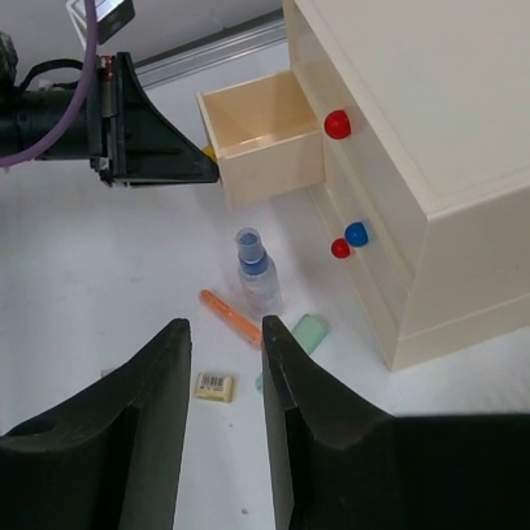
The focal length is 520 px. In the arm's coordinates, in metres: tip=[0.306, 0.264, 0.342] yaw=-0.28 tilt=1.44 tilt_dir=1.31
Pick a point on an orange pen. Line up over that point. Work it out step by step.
Orange pen: at (231, 317)
Going straight down, the gripper lands at: (291, 494)
Offset right in the picture ≈ -0.046 m
Offset up in the picture ≈ 0.152 m
Picture right, in the arm's axes = (cos(yaw), sin(yaw)) = (cos(-0.28), sin(-0.28)) = (0.961, -0.276)
Picture up, in the arm's axes = (-sin(yaw), cos(yaw)) = (0.276, 0.961)
Move = offset right × picture right + offset up × picture up = -0.046 × (0.961, -0.276) + 0.152 × (0.276, 0.961) = (-0.002, 0.159) m
Target = tip + move = (0.306, 0.264) + (-0.002, 0.159) = (0.304, 0.423) m
Length of the move = √((-0.002)² + 0.159²) = 0.159 m
Lined up already (within 0.02 m)? 0.159 ≥ 0.02, so no
